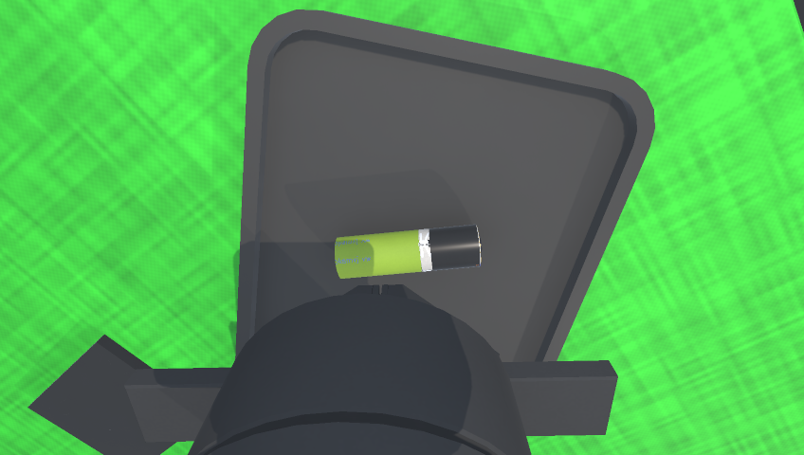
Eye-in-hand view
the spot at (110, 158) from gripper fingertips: 6.7 inches
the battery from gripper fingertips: 2.9 inches
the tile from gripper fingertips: 9.8 inches
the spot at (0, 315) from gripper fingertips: 10.4 inches
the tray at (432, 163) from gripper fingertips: 3.6 inches
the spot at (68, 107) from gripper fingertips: 7.2 inches
